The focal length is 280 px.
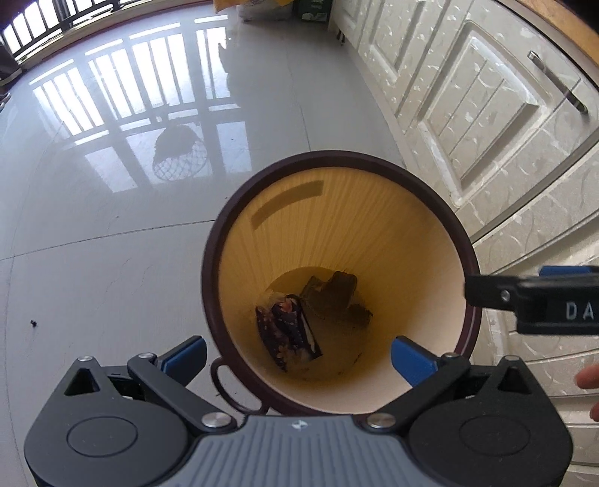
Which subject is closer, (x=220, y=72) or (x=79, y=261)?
(x=79, y=261)

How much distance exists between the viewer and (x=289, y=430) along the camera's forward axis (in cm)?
5.8

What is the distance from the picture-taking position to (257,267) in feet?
1.153

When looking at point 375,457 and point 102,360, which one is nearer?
point 375,457

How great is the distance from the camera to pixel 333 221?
13.93 inches

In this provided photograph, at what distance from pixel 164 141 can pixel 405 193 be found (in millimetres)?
582

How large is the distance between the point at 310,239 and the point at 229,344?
23.2 cm

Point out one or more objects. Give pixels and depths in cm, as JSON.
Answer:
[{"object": "bin", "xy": [464, 240], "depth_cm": 23.6}]

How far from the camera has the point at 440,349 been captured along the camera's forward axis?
0.233 meters

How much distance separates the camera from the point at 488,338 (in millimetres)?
356

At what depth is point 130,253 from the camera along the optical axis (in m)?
0.472

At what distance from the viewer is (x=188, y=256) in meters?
0.482

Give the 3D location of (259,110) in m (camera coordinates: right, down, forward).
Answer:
(-0.100, -0.412, 0.619)

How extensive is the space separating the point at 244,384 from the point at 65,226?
61.3cm

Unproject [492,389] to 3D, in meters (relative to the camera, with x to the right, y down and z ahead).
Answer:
(0.058, 0.035, 0.064)

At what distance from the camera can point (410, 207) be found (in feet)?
0.900

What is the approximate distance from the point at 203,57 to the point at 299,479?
107.0 cm

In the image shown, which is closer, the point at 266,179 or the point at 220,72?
the point at 266,179
